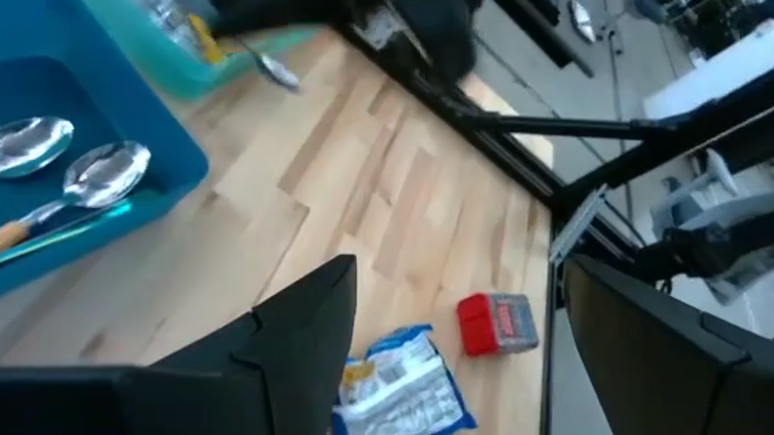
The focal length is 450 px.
**Question:** How far left or right should I steer the arm to line up with the silver spoon at [21, 146]?
**Answer:** left 0.294 meters

**Question:** how far do I still have to push forward to be even with the silver spoon at [21, 146]
**Answer:** 0.206 meters

